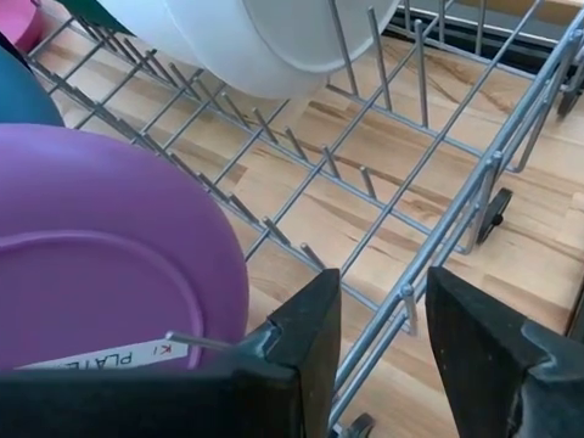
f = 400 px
gripper advance to level with the purple plate near (x=104, y=265) = 4.2 centimetres.
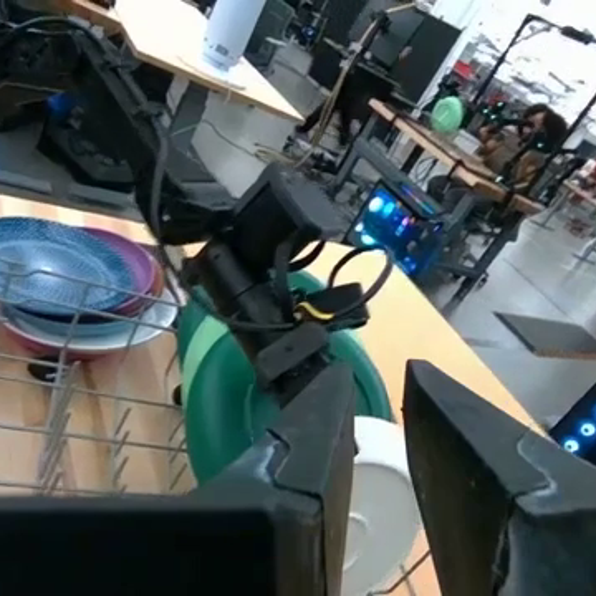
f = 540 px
gripper advance to level with the white plate near (x=383, y=519) = 28.3 centimetres.
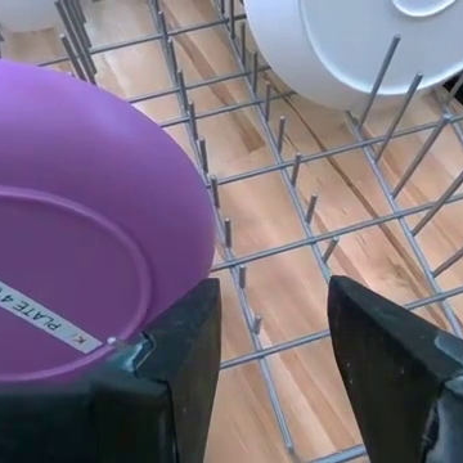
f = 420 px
gripper advance to level with the white plate near (x=323, y=39) = 20.5 centimetres.
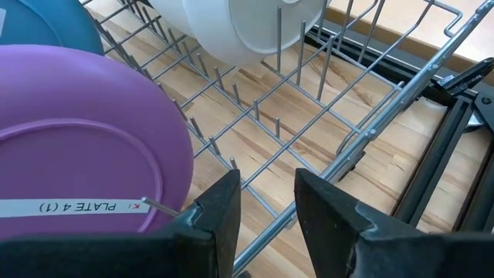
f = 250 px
gripper advance to level with the purple plate near (x=96, y=147) = 4.6 centimetres.
